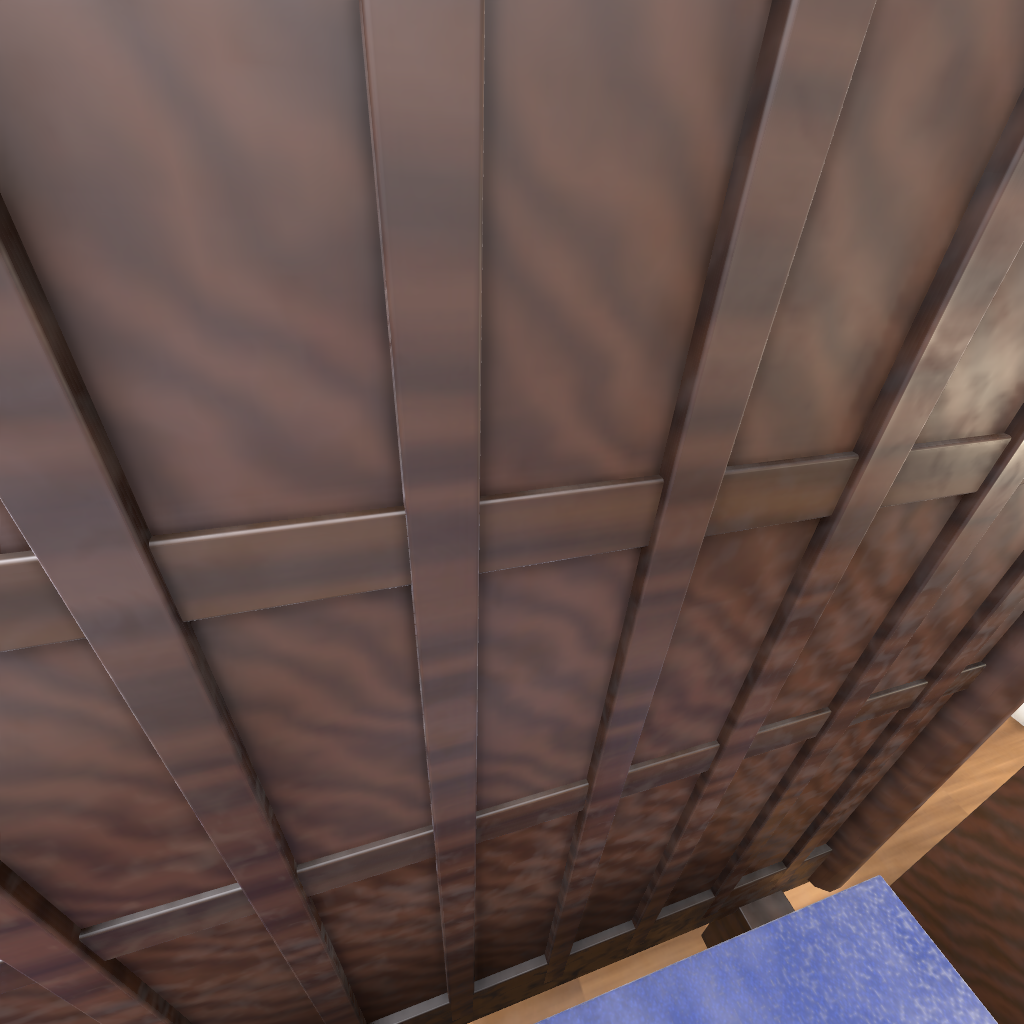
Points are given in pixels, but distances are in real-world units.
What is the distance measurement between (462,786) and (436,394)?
261 mm

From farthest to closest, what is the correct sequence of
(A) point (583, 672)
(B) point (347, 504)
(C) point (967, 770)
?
1. (C) point (967, 770)
2. (A) point (583, 672)
3. (B) point (347, 504)

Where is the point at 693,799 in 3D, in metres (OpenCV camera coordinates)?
(0.170, 0.269, 0.461)

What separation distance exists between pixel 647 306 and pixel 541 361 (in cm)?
4.6

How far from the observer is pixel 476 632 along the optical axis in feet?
0.80

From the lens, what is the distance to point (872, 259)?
0.20m

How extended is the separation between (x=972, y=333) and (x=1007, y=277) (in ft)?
0.10

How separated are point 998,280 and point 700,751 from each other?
1.182 feet

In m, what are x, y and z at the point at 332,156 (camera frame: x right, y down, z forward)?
(-0.050, -0.098, 0.136)

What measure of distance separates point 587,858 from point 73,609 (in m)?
0.45

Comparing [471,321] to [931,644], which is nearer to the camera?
[471,321]

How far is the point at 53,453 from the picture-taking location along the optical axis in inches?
5.75

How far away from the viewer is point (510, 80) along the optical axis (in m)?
0.14

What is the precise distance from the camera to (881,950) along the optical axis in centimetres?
43.0

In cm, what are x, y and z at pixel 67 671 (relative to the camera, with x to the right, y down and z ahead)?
(-17.9, 6.4, 19.8)

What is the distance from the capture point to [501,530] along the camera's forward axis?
0.717 feet

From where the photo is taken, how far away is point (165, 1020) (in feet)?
1.22

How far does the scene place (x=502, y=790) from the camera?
0.35 meters

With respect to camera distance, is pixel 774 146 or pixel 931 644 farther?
pixel 931 644

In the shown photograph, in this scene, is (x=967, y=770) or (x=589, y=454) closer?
(x=589, y=454)

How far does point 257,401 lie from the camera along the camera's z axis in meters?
0.16

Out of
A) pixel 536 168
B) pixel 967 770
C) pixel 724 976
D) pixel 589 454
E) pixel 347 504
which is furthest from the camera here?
pixel 967 770

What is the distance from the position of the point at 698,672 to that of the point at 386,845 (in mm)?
247
